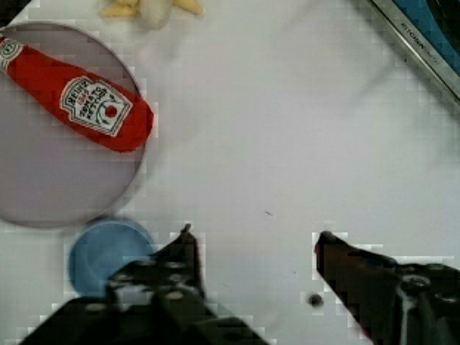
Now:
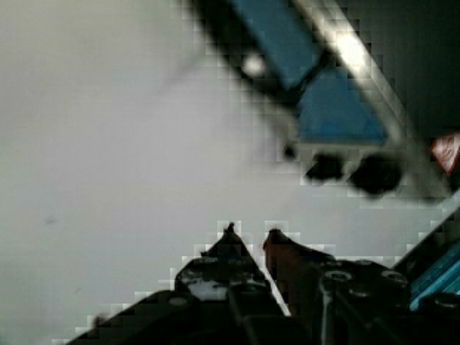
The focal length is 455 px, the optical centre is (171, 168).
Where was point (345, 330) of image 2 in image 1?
on the gripper
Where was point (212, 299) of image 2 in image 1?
on the gripper
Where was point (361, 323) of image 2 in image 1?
on the gripper
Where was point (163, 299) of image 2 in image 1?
on the gripper
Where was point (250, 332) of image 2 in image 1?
on the gripper
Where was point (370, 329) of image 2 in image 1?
on the gripper
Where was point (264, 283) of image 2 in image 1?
on the gripper
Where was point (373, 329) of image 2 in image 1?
on the gripper
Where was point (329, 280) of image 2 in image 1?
on the gripper
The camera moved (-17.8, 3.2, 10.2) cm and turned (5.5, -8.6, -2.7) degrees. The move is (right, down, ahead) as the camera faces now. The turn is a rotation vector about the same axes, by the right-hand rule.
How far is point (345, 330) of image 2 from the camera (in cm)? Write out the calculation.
Match in image 1: it moves with the camera, so can't triangulate
Depth: about 10.6 cm
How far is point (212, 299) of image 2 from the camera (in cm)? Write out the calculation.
Match in image 1: it moves with the camera, so can't triangulate
Depth: about 11.4 cm
